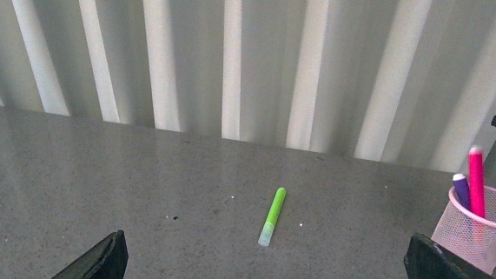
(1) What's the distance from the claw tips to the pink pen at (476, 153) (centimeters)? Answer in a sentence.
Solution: The straight-line distance between the gripper tips and the pink pen at (476, 153) is 40.6 centimeters.
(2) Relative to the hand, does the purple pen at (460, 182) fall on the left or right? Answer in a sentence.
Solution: The side of the gripper that the purple pen at (460, 182) is on is the right.
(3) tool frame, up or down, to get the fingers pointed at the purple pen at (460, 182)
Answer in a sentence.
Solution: For pointing at the purple pen at (460, 182), the required vertical shift in the gripper's own frame is down.
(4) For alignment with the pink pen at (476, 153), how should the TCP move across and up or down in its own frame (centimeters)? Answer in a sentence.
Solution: To center the pink pen at (476, 153) on the tool axis, the gripper moves 27.5 centimeters right and 10.9 centimeters down.
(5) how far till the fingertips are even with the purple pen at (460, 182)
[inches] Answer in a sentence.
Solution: Along the gripper's pointing direction, the purple pen at (460, 182) lies ahead of the fingertips by 11.7 inches.
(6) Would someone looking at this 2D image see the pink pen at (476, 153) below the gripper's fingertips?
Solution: No.
